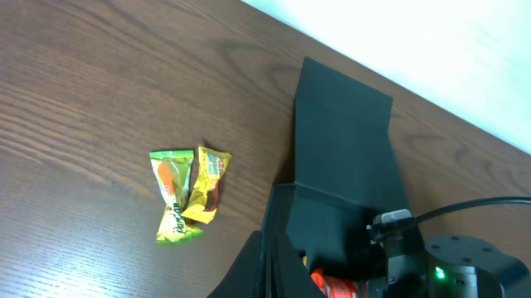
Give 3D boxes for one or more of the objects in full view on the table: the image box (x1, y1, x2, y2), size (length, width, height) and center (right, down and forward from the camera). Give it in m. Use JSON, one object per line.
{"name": "yellow snack packet", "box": [183, 147, 231, 223], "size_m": [0.097, 0.042, 0.044], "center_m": [-0.081, 0.049, 0.369]}
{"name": "green and yellow packet", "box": [149, 150, 203, 244], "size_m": [0.121, 0.057, 0.042], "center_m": [-0.116, 0.059, 0.356]}

